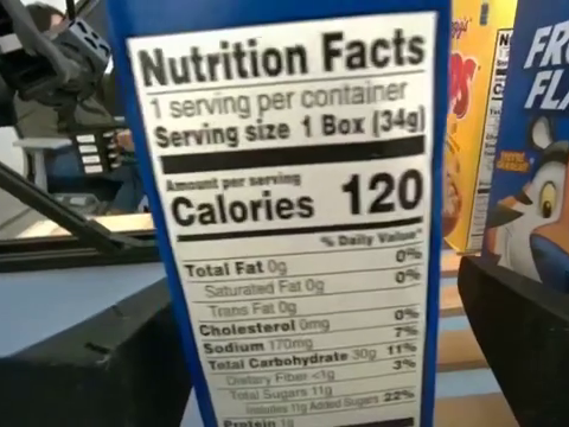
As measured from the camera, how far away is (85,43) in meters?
0.35

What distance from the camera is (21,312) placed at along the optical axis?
0.47 meters

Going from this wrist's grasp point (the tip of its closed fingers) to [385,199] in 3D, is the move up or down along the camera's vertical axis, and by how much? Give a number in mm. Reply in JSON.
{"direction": "up", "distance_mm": 19}

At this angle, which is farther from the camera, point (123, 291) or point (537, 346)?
point (123, 291)

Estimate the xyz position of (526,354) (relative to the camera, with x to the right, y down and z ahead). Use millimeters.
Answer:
(50, 29, 75)

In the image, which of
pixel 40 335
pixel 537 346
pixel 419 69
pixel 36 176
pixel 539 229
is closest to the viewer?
pixel 419 69

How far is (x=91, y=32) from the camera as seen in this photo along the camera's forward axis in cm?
36.7

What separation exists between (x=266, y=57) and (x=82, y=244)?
61.9cm

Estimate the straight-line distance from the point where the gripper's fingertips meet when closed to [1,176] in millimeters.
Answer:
561

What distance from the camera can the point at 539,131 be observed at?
91 mm

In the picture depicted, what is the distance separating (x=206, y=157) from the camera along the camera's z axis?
51 mm

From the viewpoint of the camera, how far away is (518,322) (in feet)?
0.25

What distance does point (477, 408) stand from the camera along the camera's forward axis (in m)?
0.10

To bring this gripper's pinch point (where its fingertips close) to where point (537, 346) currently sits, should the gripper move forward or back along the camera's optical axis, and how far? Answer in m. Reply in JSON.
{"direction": "back", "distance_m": 0.036}

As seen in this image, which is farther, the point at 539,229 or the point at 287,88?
the point at 539,229

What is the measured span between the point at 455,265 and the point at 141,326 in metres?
0.14

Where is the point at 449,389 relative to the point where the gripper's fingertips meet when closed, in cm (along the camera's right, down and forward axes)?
(3.3, 3.6, 0.6)

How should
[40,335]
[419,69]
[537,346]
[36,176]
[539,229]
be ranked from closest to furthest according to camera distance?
[419,69]
[537,346]
[539,229]
[40,335]
[36,176]

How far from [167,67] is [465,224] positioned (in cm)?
16.3

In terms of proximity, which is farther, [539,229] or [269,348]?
[539,229]

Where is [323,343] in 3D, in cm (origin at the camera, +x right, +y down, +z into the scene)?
(0.6, 2.1, 6.2)

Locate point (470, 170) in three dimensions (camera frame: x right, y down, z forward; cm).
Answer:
(8.2, -1.9, 16.4)

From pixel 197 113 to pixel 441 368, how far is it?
11.4 cm

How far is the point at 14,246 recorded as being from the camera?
0.60 metres

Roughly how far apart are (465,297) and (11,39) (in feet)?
0.98

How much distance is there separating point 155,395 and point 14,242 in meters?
0.66

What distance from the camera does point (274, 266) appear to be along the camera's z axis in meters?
0.06
